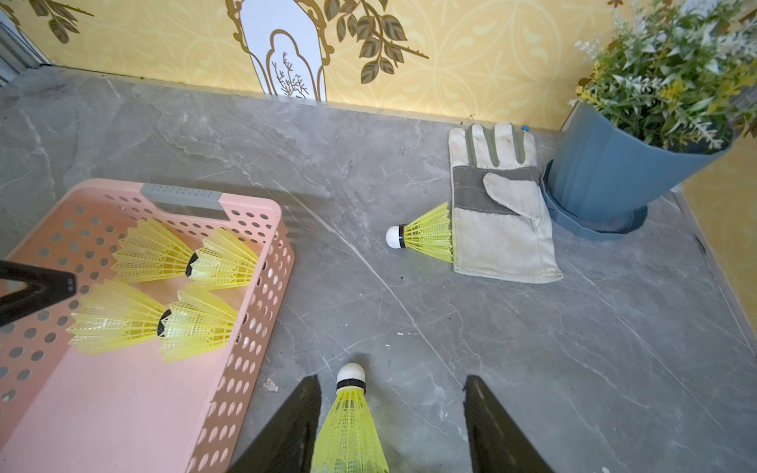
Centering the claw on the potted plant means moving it 26.1 centimetres right and 7.0 centimetres up.
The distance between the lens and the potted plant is 25.8 centimetres.
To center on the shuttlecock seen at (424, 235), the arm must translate right.
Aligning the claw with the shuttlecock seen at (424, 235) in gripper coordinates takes 4.0 centimetres right and 4.4 centimetres down.
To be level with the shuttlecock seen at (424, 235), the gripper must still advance 20.9 centimetres.
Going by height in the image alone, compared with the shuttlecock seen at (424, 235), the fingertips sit lower.
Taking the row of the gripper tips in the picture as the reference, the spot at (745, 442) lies below it.
